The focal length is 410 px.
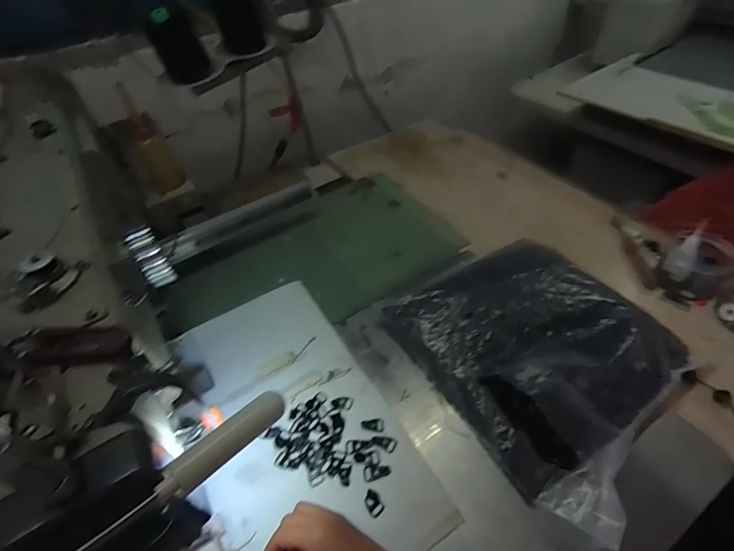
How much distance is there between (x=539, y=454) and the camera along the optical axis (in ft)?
1.333

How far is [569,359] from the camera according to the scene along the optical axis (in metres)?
0.465

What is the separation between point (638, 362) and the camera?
450 mm

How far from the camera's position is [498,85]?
59.58 inches

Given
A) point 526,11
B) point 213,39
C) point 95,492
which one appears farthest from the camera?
point 526,11

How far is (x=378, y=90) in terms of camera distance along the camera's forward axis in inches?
51.16

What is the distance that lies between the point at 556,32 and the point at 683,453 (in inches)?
58.19

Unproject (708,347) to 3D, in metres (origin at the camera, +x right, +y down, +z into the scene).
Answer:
(0.439, 0.093, 0.514)

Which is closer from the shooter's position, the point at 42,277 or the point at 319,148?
the point at 42,277

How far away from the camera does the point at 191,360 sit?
52.5 cm

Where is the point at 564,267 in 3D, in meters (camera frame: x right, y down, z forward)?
(0.264, -0.010, 0.541)

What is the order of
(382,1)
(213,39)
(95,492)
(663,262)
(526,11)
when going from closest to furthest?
(95,492) → (663,262) → (213,39) → (382,1) → (526,11)

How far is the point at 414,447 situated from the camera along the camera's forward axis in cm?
44.9

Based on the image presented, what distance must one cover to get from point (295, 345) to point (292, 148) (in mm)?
619

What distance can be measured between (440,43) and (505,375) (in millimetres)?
1300

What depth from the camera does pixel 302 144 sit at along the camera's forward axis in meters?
1.026

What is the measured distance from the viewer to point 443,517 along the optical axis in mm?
402

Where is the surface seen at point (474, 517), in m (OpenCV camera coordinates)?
(0.106, 0.237, 0.402)

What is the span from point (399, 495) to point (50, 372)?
321 mm

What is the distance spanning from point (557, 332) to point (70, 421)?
469 mm

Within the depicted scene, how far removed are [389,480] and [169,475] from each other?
0.248 metres

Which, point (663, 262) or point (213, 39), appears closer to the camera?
point (663, 262)

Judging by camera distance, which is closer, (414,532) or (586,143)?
(414,532)
